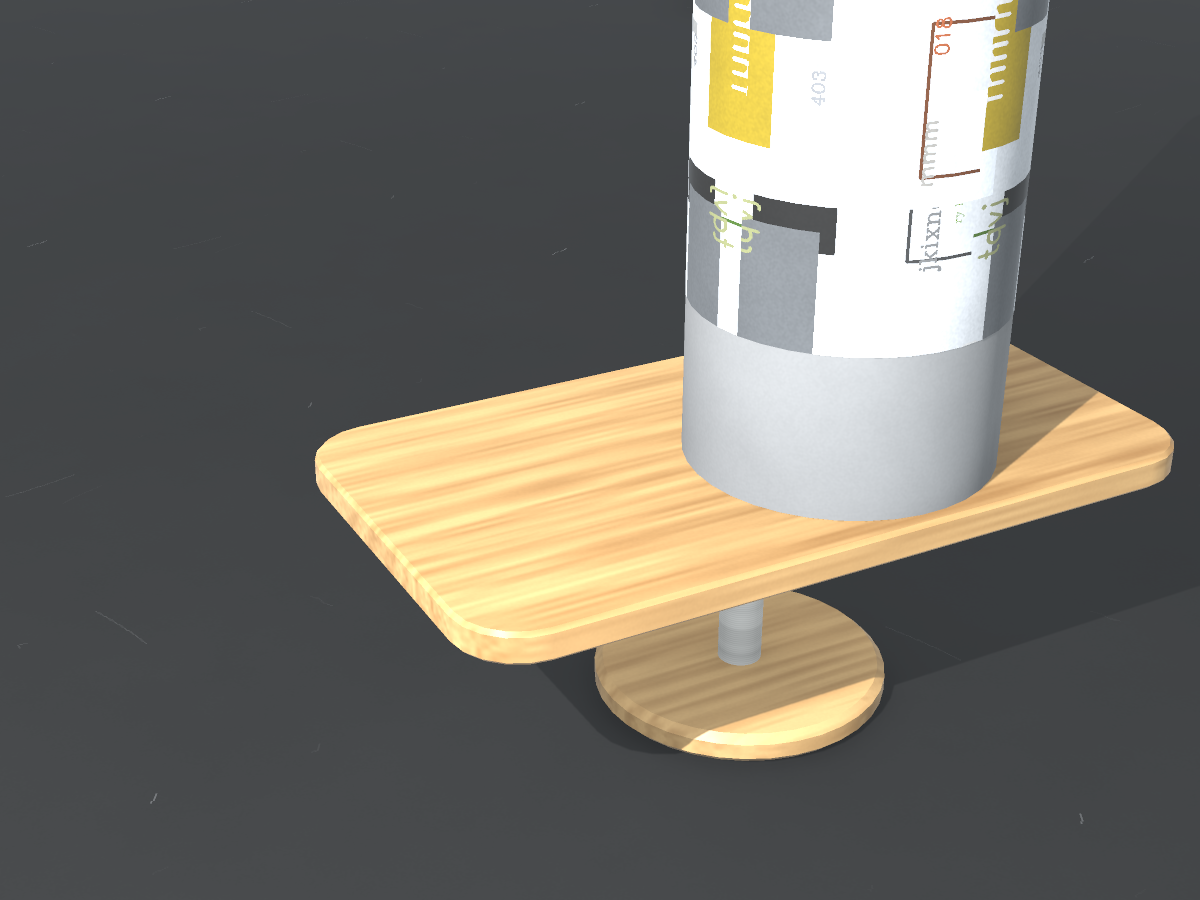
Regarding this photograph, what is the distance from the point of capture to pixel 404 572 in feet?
1.31

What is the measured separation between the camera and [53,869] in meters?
0.41

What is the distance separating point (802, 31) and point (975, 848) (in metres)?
0.19

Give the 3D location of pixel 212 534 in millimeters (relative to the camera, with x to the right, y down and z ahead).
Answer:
(-115, 25, 549)

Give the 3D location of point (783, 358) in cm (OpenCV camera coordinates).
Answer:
(4.0, -2.0, 40.2)

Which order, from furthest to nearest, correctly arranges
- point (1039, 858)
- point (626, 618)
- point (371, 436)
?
point (371, 436) → point (1039, 858) → point (626, 618)

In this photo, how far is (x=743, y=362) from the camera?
409 mm

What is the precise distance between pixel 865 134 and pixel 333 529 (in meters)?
0.24

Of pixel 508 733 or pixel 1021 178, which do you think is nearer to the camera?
pixel 1021 178

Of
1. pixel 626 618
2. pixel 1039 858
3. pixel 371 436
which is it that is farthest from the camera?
pixel 371 436

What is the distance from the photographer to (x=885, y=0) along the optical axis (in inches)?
14.29

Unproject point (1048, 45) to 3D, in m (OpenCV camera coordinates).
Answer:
(0.259, -0.234, 1.068)

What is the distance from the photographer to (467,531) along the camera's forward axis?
41.0 cm

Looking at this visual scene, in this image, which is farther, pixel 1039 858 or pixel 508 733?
pixel 508 733

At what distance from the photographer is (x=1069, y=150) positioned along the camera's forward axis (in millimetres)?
889

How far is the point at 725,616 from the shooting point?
0.47 meters

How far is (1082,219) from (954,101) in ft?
1.47

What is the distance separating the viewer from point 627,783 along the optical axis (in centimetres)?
44.2

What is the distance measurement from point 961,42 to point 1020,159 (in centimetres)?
3.7

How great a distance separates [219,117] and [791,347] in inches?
23.57

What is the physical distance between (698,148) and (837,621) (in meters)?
0.15

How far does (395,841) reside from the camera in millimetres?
422
